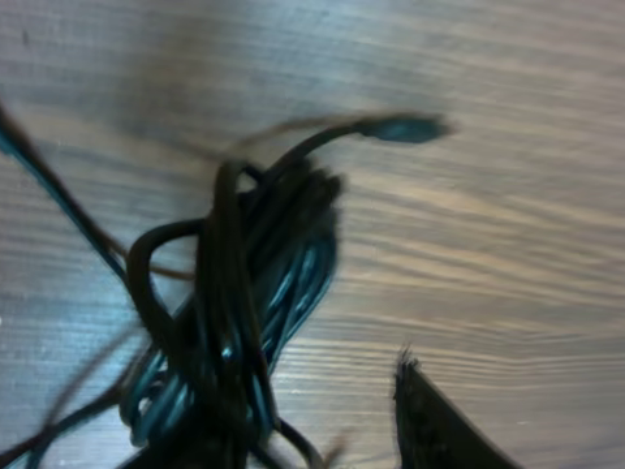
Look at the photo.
Tell me the distance from the viewpoint to point [94, 302]. 6.8 inches or so.
Tell me the distance from the viewpoint to point [145, 20]. 5.4 inches or so.
Tell me the distance from the viewpoint to point [572, 64]. 6.8 inches or so.
Tell me the distance from the viewpoint to point [492, 379]. 9.5 inches or so.
Tell me the distance from the viewpoint to point [555, 366]. 9.7 inches or so.
Tell me the distance from the viewpoint to point [85, 222]. 6.3 inches or so.
